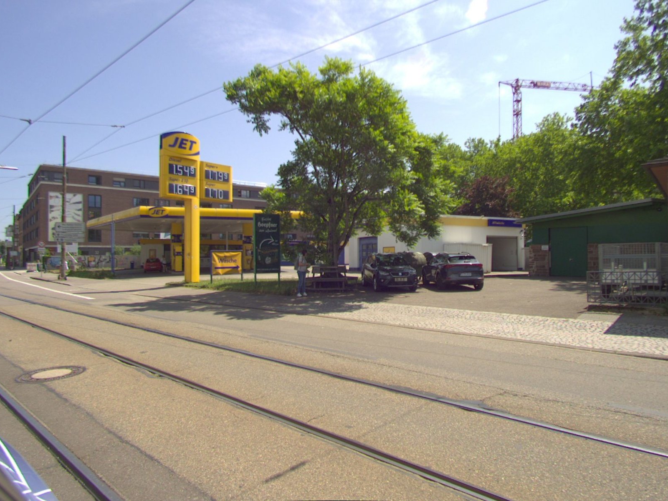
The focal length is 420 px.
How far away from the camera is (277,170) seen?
2005 centimetres

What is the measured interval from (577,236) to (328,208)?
47.6 feet

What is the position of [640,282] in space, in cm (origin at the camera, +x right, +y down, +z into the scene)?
(785, 78, 1057)

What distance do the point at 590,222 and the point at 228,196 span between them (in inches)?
790

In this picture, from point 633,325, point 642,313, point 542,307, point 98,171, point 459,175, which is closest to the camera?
point 633,325

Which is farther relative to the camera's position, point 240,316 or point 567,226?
point 567,226

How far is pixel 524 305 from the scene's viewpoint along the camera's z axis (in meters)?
11.7

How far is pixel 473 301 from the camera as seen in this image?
13.3m

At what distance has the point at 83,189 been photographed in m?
74.9

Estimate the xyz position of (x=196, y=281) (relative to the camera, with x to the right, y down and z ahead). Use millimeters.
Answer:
(-7467, 1646, 22655)

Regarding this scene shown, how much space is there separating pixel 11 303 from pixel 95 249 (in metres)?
67.7

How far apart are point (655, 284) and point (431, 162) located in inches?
343

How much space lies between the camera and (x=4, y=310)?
520 inches

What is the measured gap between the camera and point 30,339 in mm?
8046

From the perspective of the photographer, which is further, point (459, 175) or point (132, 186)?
point (132, 186)

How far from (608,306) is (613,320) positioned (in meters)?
1.13

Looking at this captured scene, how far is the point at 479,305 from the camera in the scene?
12.0m

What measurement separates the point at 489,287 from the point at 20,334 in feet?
54.1

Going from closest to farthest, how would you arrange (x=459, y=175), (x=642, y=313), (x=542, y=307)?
(x=642, y=313) → (x=542, y=307) → (x=459, y=175)

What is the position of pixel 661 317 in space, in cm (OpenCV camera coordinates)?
(732, 144, 922)

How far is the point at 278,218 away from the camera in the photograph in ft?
61.3

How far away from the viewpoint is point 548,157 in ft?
148

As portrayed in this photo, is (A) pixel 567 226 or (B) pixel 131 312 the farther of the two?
(A) pixel 567 226
